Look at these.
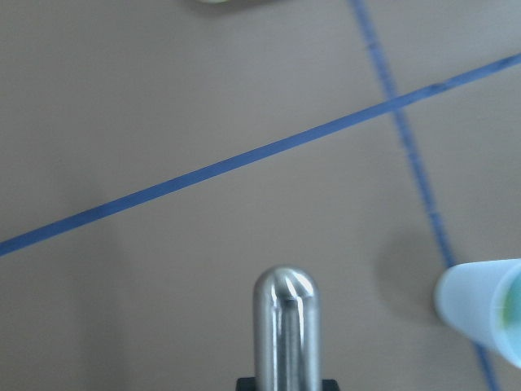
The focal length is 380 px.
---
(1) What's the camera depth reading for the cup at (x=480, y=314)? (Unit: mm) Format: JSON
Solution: {"value_mm": 269}
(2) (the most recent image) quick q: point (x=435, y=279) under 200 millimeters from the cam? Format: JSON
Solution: {"value": false}
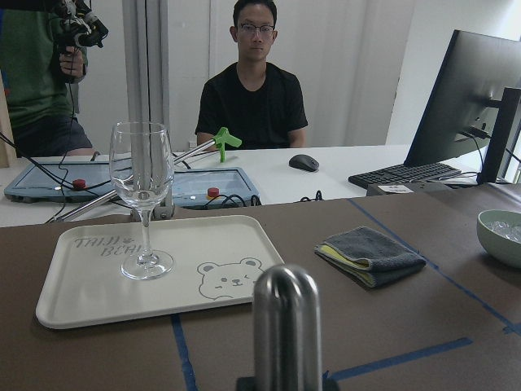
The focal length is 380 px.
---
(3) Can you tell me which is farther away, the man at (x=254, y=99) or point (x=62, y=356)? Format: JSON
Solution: {"value": "man at (x=254, y=99)"}
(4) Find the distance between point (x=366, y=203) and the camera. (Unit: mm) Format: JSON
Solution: {"value_mm": 798}
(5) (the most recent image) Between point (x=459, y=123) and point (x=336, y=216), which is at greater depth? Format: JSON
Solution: {"value": "point (x=459, y=123)"}
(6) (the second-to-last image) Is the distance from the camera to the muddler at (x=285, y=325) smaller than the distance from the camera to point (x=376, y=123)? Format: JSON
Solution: {"value": true}
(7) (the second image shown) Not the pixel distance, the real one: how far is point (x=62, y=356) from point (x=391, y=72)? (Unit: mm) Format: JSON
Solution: {"value_mm": 2275}
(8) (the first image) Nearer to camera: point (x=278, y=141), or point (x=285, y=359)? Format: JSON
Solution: {"value": "point (x=285, y=359)"}
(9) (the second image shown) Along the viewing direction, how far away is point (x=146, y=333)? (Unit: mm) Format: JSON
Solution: {"value_mm": 417}
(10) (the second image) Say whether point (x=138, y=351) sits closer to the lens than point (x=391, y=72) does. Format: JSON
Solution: {"value": true}
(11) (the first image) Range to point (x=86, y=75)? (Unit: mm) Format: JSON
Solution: {"value_mm": 308}
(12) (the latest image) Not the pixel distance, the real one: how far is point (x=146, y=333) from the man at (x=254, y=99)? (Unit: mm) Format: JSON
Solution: {"value_mm": 1406}
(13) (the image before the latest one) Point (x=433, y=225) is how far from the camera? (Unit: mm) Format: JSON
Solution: {"value_mm": 343}
